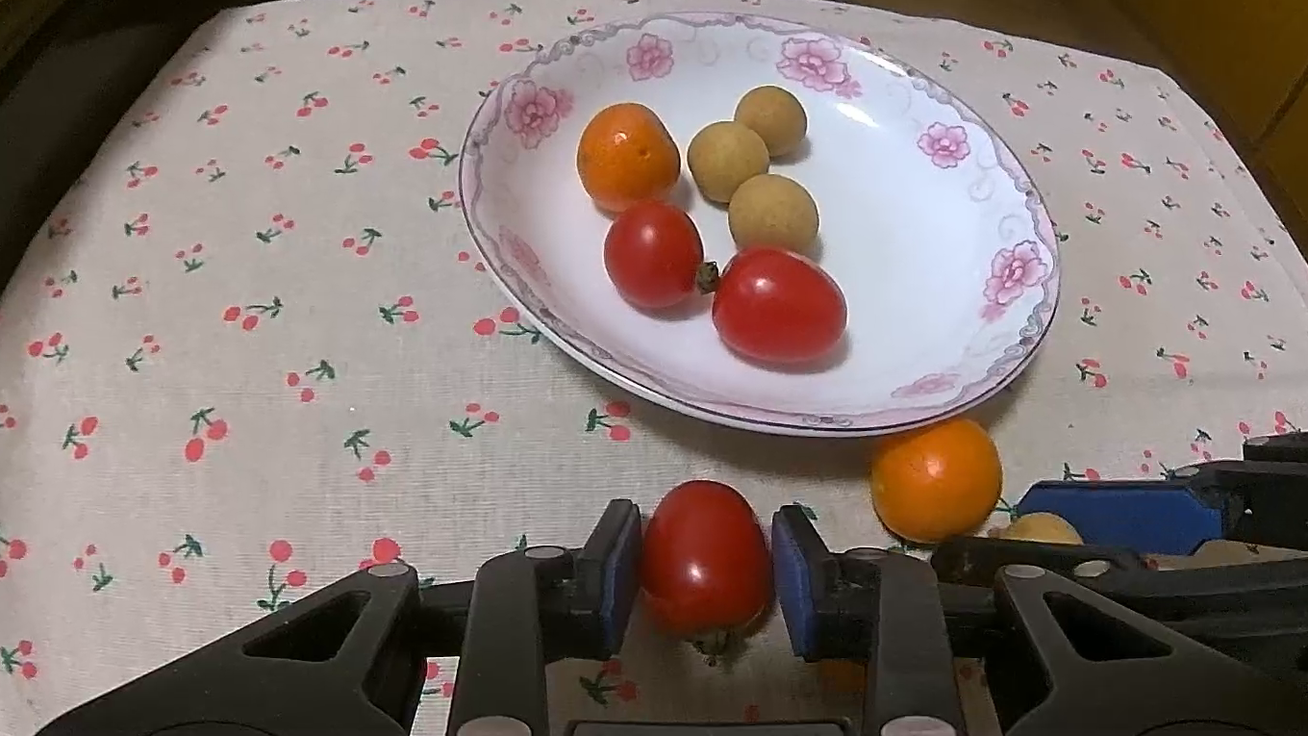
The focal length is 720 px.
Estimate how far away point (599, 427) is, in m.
0.187
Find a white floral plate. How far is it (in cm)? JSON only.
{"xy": [934, 225], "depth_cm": 24.4}
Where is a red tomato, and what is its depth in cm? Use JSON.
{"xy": [779, 308], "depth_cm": 18.3}
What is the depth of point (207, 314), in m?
0.183
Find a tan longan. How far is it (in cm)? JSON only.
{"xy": [725, 156], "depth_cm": 21.9}
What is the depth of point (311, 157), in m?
0.231
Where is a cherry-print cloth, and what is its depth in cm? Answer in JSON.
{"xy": [250, 372], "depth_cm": 17.5}
